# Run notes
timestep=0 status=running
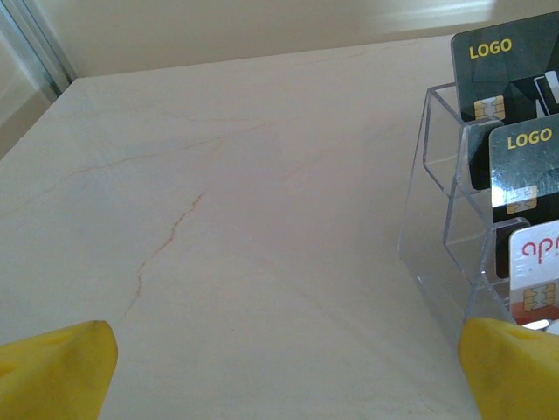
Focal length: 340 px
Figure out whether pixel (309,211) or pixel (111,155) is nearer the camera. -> pixel (309,211)
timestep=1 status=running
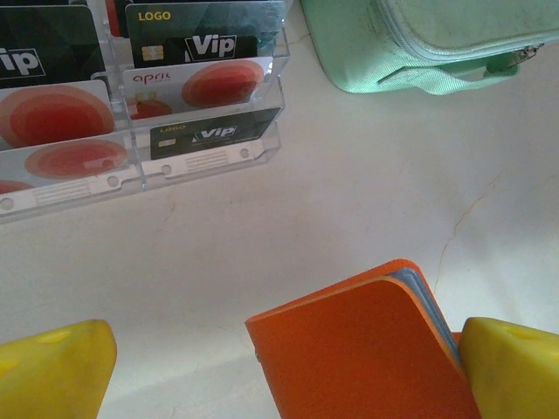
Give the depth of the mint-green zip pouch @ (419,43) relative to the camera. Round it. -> approximately 23 cm
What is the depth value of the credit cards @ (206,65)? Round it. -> approximately 19 cm
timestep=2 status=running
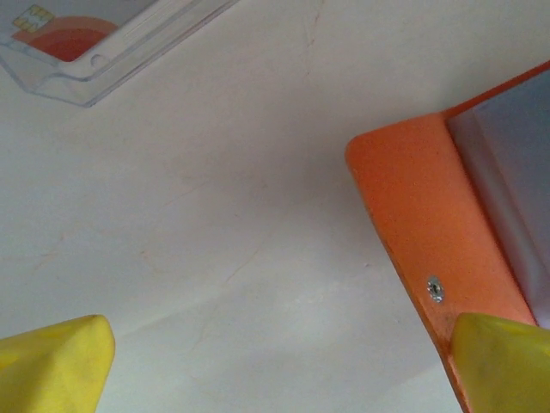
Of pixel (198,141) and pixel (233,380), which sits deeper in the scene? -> pixel (233,380)
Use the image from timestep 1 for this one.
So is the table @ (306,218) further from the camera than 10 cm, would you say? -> yes
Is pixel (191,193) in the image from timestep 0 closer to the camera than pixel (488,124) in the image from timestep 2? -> no
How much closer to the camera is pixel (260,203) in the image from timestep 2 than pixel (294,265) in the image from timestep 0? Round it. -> 3 cm
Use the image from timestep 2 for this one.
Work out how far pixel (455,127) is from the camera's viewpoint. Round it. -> approximately 14 cm
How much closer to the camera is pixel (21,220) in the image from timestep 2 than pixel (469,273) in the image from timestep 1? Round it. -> 20 cm
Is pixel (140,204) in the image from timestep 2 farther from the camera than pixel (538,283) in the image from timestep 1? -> no
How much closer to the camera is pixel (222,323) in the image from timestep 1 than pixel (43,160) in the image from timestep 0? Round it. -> 4 cm
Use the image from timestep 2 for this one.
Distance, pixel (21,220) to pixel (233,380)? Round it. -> approximately 14 cm
